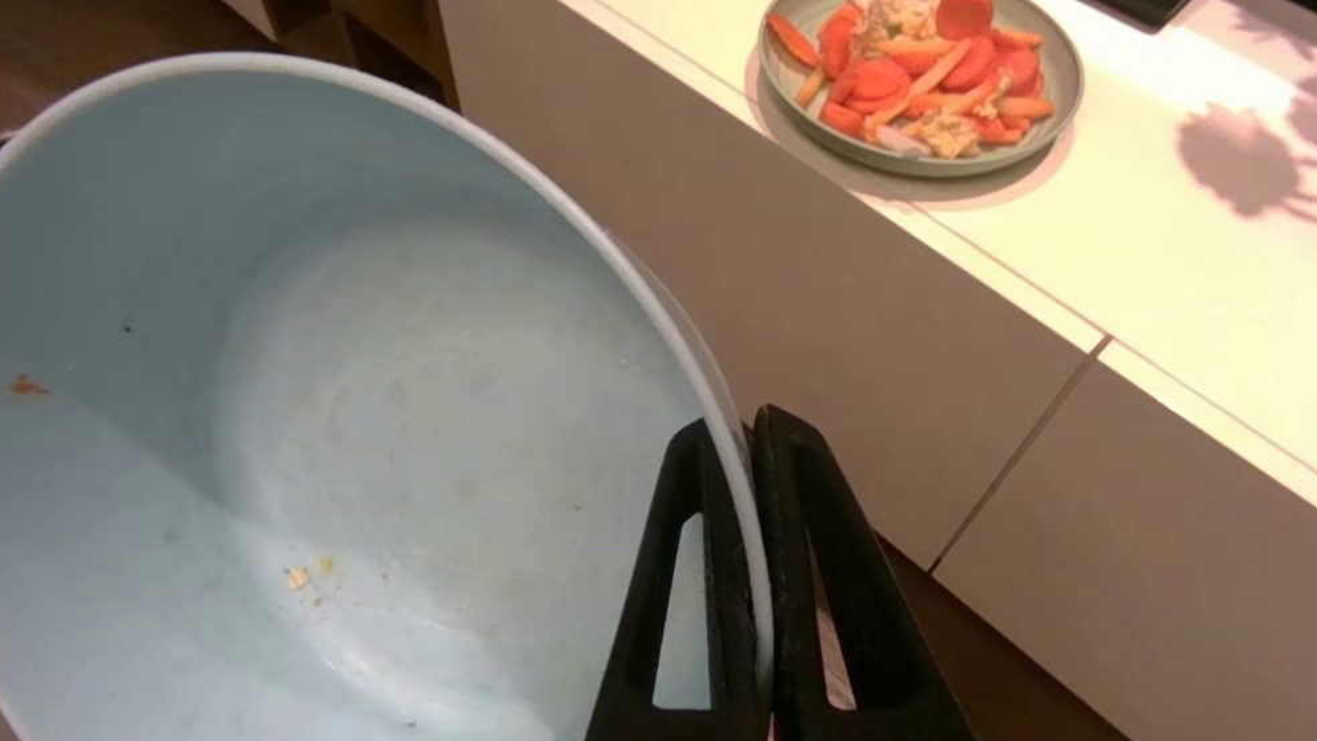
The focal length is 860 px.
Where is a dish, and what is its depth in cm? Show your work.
Position in the image: (923, 77)
Endpoints: (770, 82), (1081, 82)
Size in pixels = 1081 - 770 = 311 px
True size: about 18.9 cm
Depth = focal length * true size / size in pixels = 860 * 18.9 / 311 = 52.3 cm
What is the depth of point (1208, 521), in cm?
46.1
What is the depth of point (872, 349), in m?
0.577
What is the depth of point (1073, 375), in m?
0.467
